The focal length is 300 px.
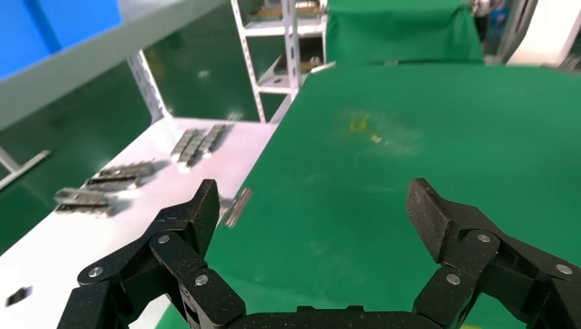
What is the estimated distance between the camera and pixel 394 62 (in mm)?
1308

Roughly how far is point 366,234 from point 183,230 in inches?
12.61

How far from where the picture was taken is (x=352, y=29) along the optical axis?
128.5cm

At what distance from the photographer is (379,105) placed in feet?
2.086

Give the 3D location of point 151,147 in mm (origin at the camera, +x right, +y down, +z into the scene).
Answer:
(-381, -58, 811)

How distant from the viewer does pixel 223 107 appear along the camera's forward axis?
2407 millimetres

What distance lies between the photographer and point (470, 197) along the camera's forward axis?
42.6 centimetres

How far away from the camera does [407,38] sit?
124.2cm

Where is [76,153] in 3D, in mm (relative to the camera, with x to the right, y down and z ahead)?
(-1671, -117, 2299)

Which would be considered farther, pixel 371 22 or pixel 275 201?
pixel 371 22

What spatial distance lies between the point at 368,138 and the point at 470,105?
0.773 ft

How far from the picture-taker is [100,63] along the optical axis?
0.236 metres

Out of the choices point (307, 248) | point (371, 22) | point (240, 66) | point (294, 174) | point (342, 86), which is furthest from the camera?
point (240, 66)

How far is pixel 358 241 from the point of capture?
386mm

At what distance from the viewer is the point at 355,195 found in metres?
0.448

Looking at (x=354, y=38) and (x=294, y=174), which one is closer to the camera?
(x=294, y=174)

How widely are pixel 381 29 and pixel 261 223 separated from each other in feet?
3.744

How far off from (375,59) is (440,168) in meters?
0.992

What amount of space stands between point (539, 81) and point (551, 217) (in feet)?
1.353

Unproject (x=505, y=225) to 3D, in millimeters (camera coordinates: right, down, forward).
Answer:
(278, 75, 383)

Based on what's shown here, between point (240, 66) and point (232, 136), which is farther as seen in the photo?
point (240, 66)

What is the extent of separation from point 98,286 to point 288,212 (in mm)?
354

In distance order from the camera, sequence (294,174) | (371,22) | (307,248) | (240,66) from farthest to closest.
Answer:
(240,66) → (371,22) → (294,174) → (307,248)
